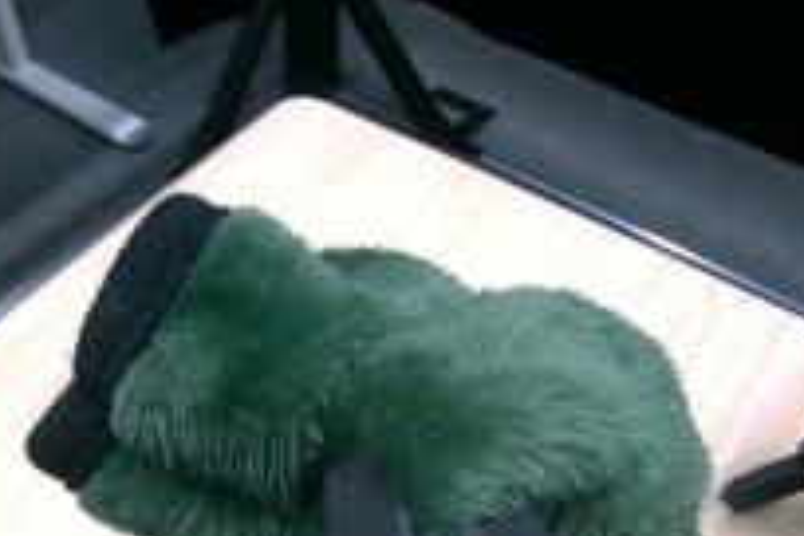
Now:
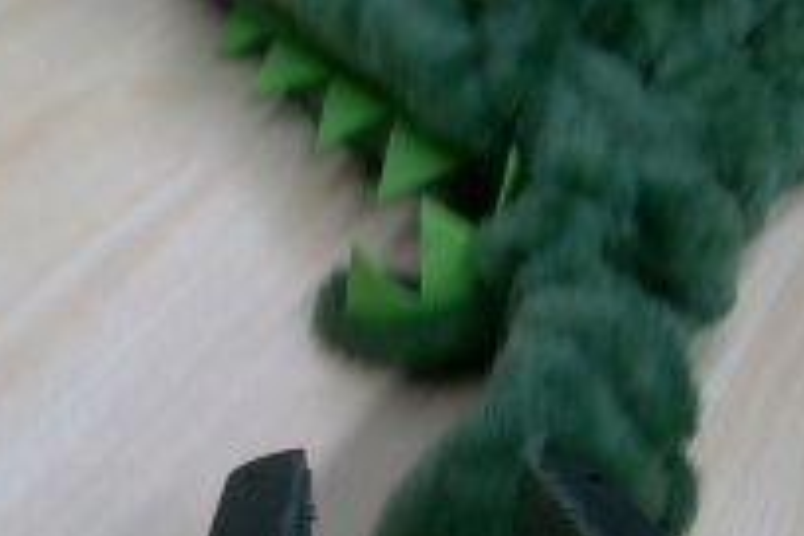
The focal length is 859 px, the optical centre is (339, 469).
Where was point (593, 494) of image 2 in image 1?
on the gripper
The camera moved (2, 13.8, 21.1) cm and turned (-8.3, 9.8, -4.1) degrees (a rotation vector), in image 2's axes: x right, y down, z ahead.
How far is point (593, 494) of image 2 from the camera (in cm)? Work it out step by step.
Match in image 1: it moves with the camera, so can't triangulate
Depth by eye ≈ 9.0 cm
